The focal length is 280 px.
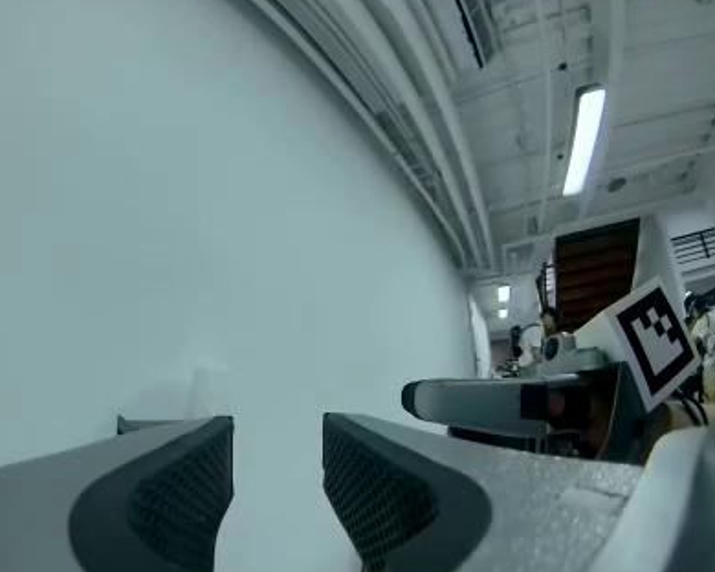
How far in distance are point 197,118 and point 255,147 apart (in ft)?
0.666

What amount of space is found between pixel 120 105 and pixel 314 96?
0.970 metres

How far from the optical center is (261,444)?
22.07 inches

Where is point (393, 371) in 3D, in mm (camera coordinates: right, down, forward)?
(176, 402, 1313)

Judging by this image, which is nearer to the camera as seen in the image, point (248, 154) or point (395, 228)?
point (248, 154)

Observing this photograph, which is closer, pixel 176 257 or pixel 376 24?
pixel 176 257

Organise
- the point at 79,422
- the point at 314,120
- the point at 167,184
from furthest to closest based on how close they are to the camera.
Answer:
the point at 314,120, the point at 167,184, the point at 79,422

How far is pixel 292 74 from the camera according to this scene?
997 millimetres

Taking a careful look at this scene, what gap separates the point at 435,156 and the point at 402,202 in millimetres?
396

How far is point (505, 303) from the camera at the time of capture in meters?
6.464

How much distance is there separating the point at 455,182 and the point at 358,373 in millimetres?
1717

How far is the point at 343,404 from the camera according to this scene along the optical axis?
0.892m

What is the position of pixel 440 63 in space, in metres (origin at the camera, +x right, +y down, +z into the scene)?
(0.504, -1.156, 1.243)

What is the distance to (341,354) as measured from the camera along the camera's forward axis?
3.061ft

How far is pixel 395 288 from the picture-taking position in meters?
1.510

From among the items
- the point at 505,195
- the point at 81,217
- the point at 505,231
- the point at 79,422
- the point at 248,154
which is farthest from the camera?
the point at 505,231

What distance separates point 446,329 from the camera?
102.90 inches

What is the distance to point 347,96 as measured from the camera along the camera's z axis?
125.3cm

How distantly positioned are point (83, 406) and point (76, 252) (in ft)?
0.797

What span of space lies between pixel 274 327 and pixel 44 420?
1.679 feet

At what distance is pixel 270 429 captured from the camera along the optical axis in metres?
0.594

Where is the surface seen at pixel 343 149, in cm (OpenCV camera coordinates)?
(-4.6, -66.8, 127.4)

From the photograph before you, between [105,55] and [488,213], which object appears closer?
[105,55]
